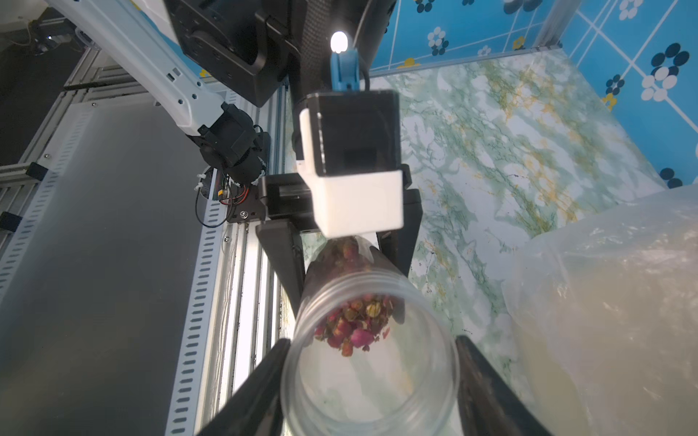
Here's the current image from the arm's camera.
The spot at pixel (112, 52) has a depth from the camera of 10.6 inches.
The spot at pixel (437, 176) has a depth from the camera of 18.7 inches.
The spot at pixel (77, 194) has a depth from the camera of 19.4 inches.
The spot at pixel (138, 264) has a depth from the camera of 16.7 inches.
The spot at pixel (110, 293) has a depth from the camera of 16.0 inches.
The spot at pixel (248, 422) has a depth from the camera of 2.5 inches.
